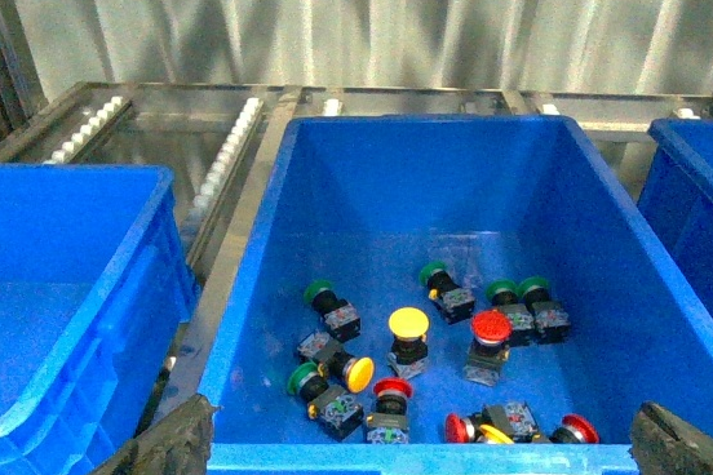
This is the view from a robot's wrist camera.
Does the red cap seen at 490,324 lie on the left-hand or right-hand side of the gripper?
right
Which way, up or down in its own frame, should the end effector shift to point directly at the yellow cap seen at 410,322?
down
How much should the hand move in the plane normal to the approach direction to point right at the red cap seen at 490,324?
right: 114 mm, down: 214 mm
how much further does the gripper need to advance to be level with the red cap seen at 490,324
365 mm
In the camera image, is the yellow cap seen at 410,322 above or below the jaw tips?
above
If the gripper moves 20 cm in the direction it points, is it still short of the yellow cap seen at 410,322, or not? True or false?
true
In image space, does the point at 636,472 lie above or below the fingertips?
below
